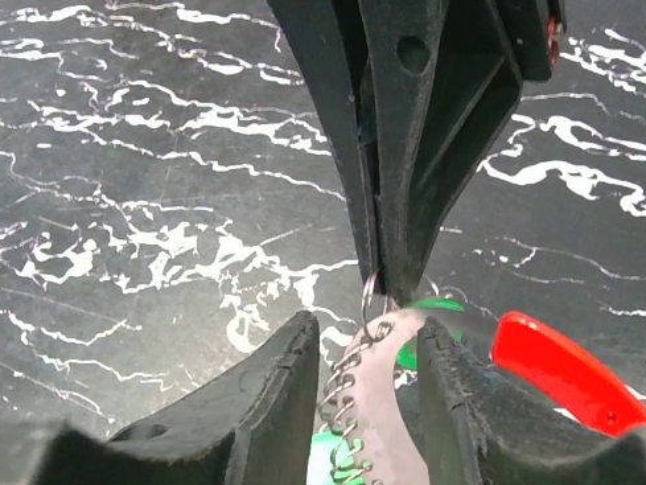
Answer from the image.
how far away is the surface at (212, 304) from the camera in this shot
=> Approximately 292 millimetres.
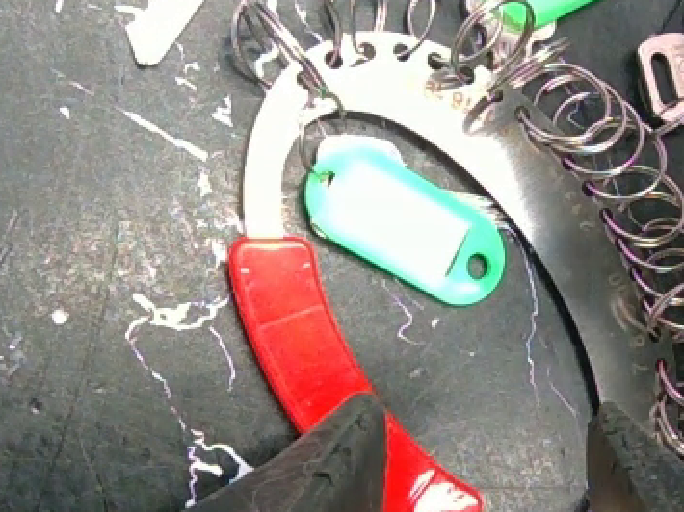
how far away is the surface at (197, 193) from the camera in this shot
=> Approximately 178 millimetres.
